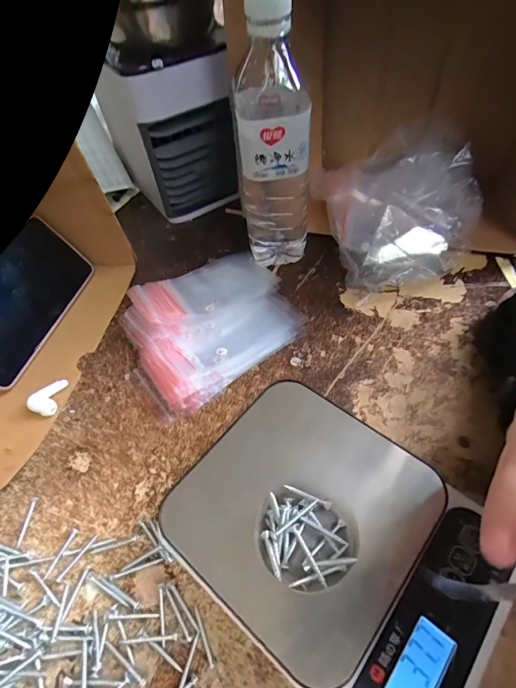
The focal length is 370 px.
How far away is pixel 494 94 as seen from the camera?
32.2cm

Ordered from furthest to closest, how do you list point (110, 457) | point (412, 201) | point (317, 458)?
point (412, 201) > point (110, 457) > point (317, 458)

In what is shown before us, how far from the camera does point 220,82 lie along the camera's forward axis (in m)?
0.38

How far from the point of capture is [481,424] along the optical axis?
279mm

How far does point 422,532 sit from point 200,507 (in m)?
0.14

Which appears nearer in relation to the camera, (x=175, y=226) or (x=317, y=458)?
(x=317, y=458)

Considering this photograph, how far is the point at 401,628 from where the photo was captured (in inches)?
7.59

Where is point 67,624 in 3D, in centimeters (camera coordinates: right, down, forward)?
(-11.9, 17.6, 22.1)

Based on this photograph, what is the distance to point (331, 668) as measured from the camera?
0.583 ft

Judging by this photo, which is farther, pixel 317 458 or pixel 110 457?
pixel 110 457

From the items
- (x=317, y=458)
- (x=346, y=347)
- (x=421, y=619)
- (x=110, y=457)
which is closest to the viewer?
(x=421, y=619)

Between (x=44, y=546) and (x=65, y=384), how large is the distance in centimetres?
13.3

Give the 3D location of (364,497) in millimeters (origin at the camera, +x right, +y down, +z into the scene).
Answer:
(70, 101, 234)

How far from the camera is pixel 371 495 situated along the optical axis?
23.4 cm

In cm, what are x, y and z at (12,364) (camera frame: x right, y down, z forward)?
(-22.2, 1.9, 33.4)

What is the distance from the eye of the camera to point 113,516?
0.26 m

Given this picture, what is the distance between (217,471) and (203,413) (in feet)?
0.23

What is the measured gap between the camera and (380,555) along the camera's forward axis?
21.5 cm

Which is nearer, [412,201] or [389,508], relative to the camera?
[389,508]

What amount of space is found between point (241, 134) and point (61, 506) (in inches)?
12.75

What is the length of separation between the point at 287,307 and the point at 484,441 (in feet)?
0.67

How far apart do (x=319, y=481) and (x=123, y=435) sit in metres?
0.16

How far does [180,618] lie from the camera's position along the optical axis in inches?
8.58
